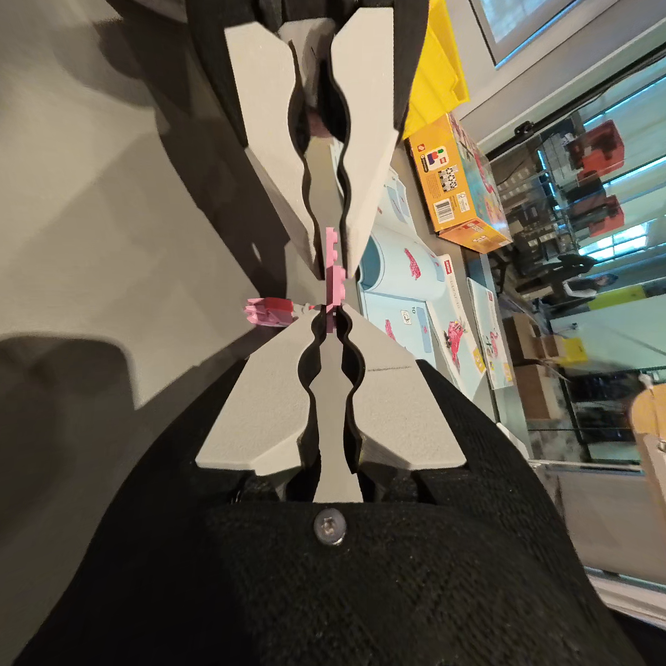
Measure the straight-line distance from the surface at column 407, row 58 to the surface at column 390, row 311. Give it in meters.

About 0.199 m.

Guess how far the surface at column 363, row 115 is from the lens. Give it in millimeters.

I'd estimate 115 mm.

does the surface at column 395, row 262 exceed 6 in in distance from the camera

Yes.

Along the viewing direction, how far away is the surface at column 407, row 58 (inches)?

Depth: 4.3 in.

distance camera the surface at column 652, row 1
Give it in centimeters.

I'd say 204.7 cm.

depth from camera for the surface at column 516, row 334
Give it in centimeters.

Close to 274.3 cm.

